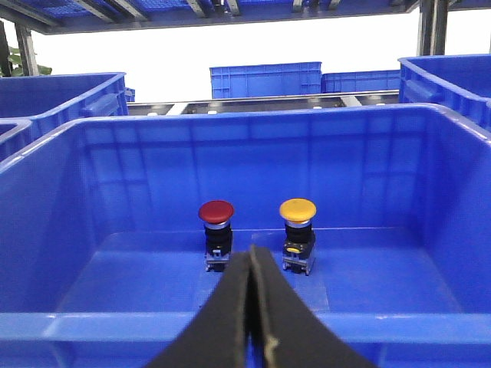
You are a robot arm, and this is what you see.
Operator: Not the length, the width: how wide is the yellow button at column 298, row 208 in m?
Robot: roughly 0.038 m
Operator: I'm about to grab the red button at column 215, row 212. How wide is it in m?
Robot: roughly 0.038 m
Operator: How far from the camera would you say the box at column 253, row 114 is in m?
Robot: roughly 0.438 m
